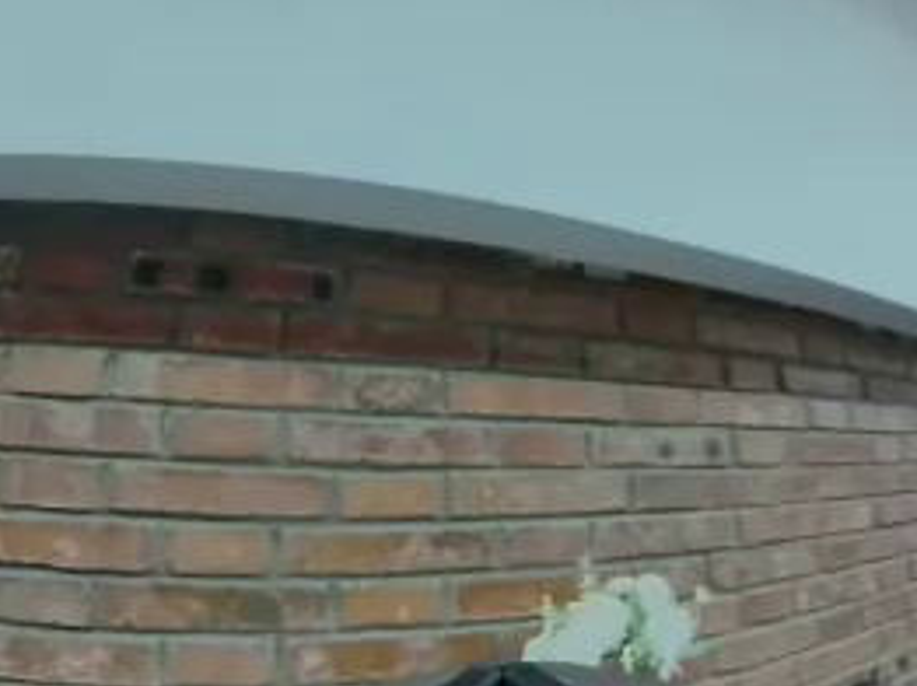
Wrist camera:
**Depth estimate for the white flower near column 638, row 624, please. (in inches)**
19.5

